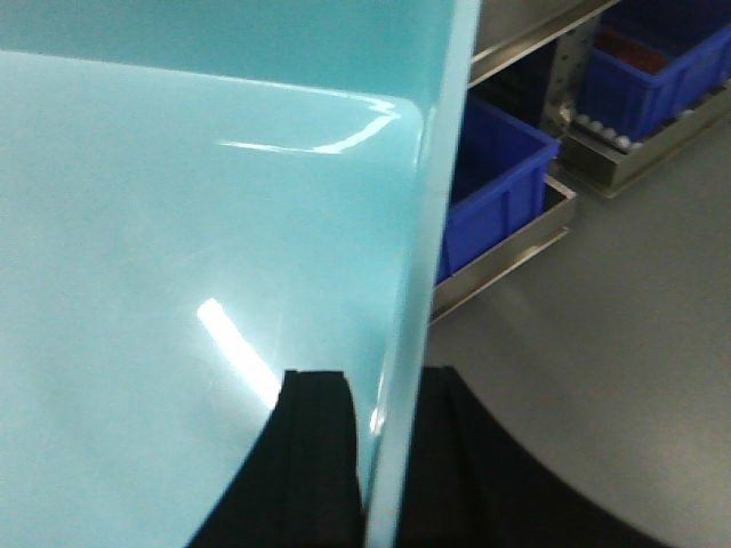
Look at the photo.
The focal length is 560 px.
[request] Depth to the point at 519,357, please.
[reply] 103.5 cm.
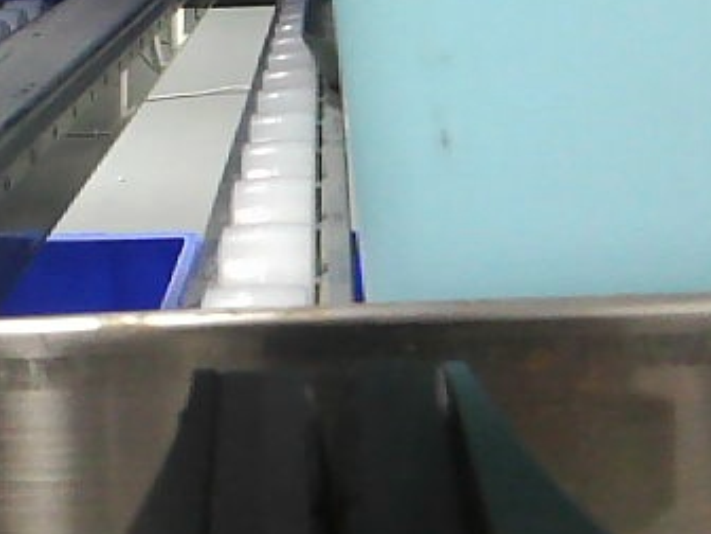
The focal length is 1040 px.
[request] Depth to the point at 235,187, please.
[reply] 36.8 cm.
